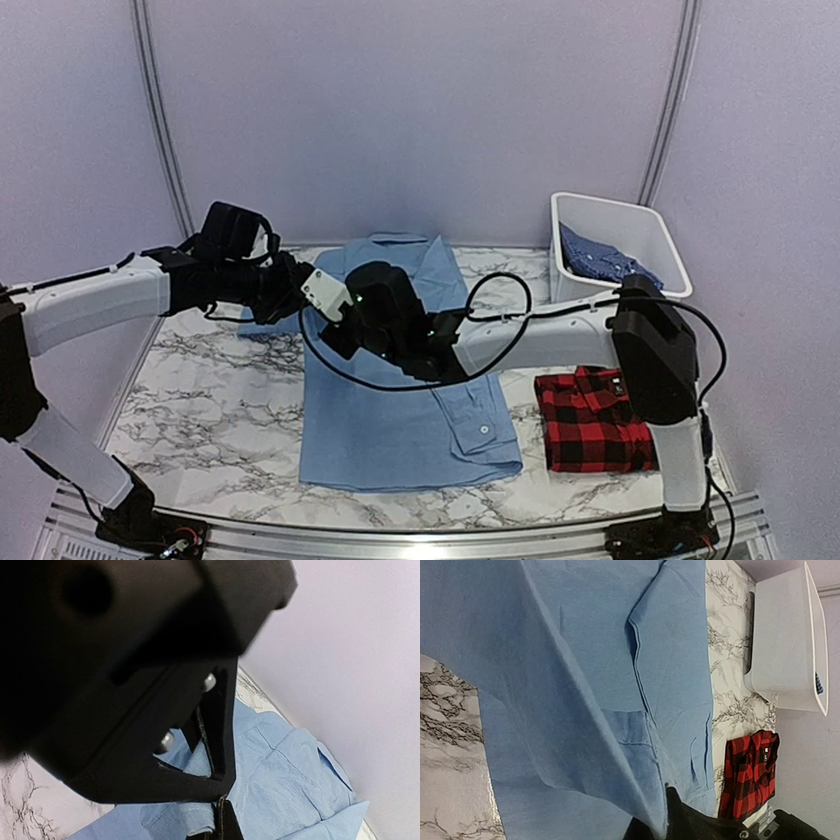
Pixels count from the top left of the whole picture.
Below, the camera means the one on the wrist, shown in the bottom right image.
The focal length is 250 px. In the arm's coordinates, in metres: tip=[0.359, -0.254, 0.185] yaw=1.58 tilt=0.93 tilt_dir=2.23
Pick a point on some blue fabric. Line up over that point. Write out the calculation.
Blue fabric: pixel (589, 598)
Spot straight below the gripper: (531, 735)
Offset right in the image ≈ 0.062 m
Offset up in the image ≈ 0.147 m
Image right, in the arm's axes = (cos(yaw), sin(yaw)) = (cos(1.58), sin(1.58)) = (-0.009, 1.000)
Image up, in the arm's axes = (-sin(yaw), cos(yaw)) = (-1.000, -0.009)
Move = offset right · image right + offset up · image up = 0.062 · (-0.009, 1.000) + 0.147 · (-1.000, -0.009) = (-0.148, 0.061) m
Goal = tip + move = (0.359, -0.254) + (-0.148, 0.061) = (0.211, -0.193) m
Distance to move = √((-0.148)² + 0.061²) = 0.160 m
Lined up before moving (within 0.02 m)? 0.160 ≥ 0.02, so no
